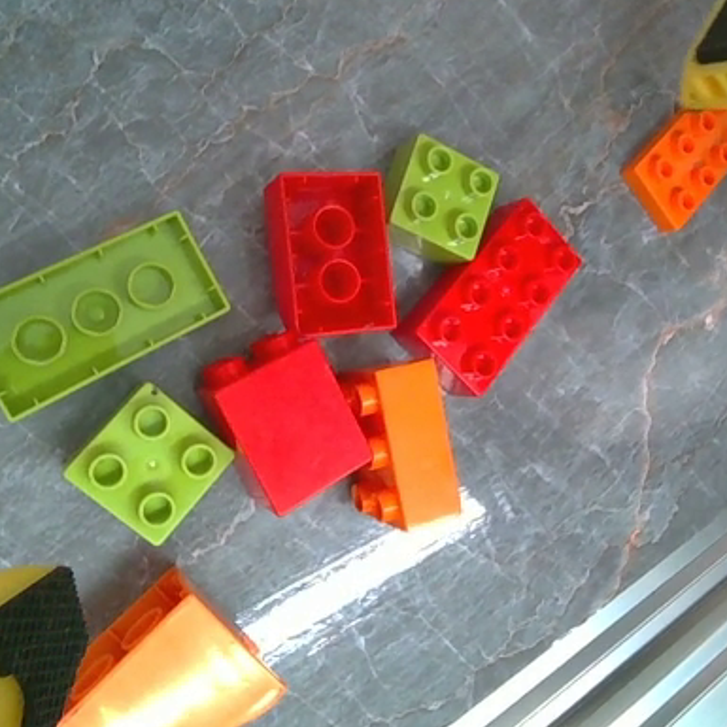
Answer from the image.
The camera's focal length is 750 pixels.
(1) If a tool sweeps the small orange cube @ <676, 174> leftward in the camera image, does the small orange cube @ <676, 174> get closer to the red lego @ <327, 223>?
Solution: yes
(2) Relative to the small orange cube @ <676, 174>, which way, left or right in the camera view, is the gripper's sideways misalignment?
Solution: left
